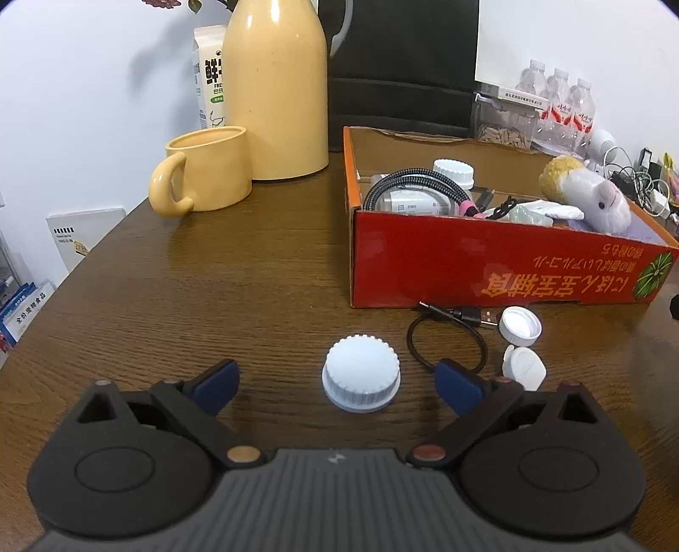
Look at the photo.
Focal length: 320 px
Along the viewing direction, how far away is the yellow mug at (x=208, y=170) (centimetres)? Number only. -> 28.7
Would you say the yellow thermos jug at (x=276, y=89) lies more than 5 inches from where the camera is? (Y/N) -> Y
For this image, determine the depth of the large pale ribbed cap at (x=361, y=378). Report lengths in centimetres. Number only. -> 14.3
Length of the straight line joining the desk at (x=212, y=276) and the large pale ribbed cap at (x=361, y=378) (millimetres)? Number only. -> 145
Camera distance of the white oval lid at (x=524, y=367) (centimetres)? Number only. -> 14.7
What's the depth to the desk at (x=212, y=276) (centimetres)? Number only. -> 22.8
